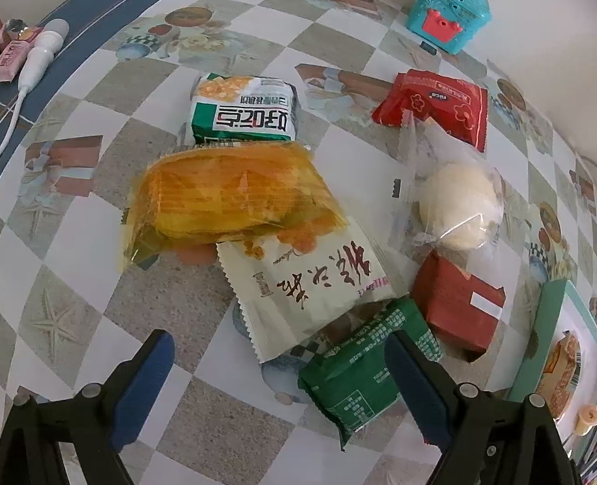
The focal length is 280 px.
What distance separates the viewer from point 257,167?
0.395 ft

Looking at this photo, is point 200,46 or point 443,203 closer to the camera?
point 443,203

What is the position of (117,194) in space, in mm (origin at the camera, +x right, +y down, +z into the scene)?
(-116, -33, 150)

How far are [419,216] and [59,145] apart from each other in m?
0.276

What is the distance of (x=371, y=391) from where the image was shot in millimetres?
123

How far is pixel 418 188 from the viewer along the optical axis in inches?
6.14

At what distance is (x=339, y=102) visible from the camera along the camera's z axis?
18.9 centimetres

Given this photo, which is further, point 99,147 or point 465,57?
point 465,57

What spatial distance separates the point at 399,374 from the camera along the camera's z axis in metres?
0.095

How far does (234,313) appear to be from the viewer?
146mm

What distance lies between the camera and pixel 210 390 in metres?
0.134

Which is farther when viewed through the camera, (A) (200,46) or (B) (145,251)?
(A) (200,46)

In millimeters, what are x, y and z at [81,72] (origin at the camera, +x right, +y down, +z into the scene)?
(-202, -169, 166)

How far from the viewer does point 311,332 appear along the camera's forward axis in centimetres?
13.7

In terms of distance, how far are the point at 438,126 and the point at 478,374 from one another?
180 mm

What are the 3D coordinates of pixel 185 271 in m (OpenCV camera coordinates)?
(-0.064, 0.016, 0.147)

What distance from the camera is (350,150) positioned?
18.0 centimetres

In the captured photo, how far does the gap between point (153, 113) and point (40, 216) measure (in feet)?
0.377

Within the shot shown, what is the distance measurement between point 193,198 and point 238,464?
0.153 m

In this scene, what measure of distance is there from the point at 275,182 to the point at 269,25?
0.638 feet

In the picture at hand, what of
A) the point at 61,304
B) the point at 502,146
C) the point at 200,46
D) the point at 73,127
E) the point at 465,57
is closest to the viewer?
the point at 61,304

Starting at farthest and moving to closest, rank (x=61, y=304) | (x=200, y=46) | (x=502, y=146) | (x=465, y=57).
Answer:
(x=465, y=57) → (x=502, y=146) → (x=200, y=46) → (x=61, y=304)

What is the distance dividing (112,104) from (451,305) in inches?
10.88
